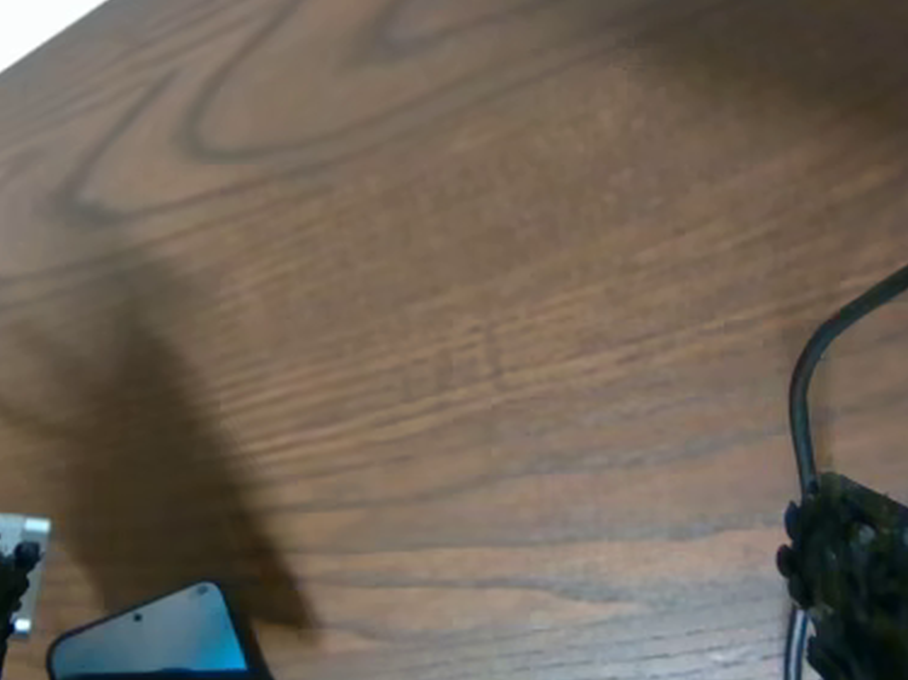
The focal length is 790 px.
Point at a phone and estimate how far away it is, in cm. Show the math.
Position in the image: (163, 666)
Opposite edges: (49, 654), (260, 654)
Apparent span = 260 − 49 = 211 px
Physical span ≈ 8.3 cm
Depth = focal length × physical span ÷ apparent span = 790 × 8.3 ÷ 211 = 31.1 cm
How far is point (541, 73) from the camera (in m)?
0.307
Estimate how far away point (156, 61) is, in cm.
41.2
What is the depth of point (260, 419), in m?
0.352
